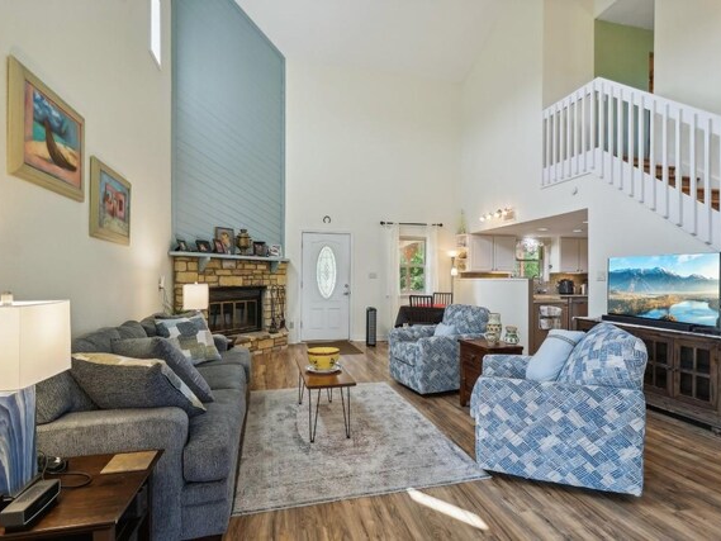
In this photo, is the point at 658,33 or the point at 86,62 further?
the point at 658,33

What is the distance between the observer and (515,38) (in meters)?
6.43

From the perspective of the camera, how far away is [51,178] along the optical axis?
230 cm

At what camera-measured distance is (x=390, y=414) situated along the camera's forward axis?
11.7ft

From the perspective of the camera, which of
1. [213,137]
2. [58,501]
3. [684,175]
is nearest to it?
[58,501]

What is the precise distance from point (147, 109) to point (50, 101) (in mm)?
2058

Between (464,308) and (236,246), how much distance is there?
143 inches

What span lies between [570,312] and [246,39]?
6727 millimetres

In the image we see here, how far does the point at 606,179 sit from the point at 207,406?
469 cm

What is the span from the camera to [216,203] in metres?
6.07

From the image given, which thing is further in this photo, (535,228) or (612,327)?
(535,228)

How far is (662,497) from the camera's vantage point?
2.26 m

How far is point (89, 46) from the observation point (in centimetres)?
281

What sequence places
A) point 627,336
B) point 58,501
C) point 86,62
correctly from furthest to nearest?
point 86,62, point 627,336, point 58,501

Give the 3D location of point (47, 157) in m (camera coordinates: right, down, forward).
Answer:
(-1.69, -0.61, 2.26)

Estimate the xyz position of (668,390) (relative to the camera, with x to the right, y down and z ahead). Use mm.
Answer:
(2692, 1051, 3521)

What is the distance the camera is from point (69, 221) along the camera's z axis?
2.56 metres

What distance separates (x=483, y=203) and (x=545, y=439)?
5.53 metres

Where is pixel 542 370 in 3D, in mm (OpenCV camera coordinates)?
(1146, 628, 2548)

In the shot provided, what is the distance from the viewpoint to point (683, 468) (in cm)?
259

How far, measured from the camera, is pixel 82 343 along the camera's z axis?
2.32 metres

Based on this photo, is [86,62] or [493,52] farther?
[493,52]

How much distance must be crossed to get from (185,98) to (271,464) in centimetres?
492
